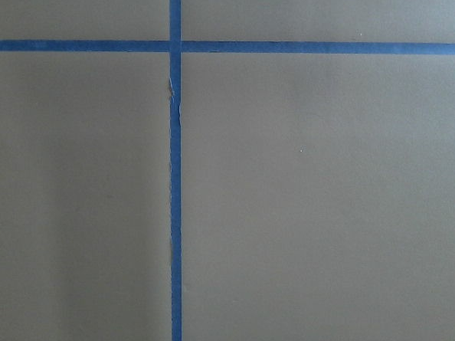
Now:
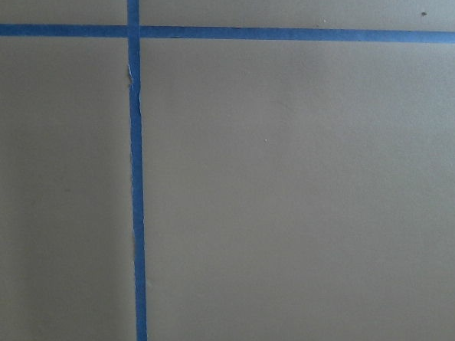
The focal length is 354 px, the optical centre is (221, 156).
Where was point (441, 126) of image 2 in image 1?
out of view
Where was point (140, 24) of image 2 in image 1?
[182, 39]
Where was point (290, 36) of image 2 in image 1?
[327, 49]
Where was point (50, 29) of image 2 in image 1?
[97, 44]
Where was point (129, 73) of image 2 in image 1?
[170, 86]
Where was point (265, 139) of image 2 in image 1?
[300, 150]
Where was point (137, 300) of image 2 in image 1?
[173, 305]
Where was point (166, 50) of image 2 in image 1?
[206, 64]
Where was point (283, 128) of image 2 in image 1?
[319, 139]
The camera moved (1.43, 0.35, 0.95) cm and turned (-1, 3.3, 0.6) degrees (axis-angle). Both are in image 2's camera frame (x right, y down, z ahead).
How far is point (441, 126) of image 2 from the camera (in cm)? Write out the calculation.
Match in image 1: out of view, so can't triangulate
Estimated depth ≈ 33.0 cm
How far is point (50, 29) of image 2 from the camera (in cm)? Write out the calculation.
Match in image 1: (97, 44)
Lens distortion: small
Corrected for the turn = (97, 44) rotated by (1, -3.3, -0.6) degrees = (72, 36)
Disparity in x = 72 - 50 = 22 px
Pixels from centre = 72 - 221 = -149 px
Depth = (focal length * move right - pixels from centre * move ahead) / disparity = (354 * 1.43 - (-149) * 0.95) / 22 = (506.22 - (-141.55)) / 22 = 647.77 / 22 = 29.4 cm
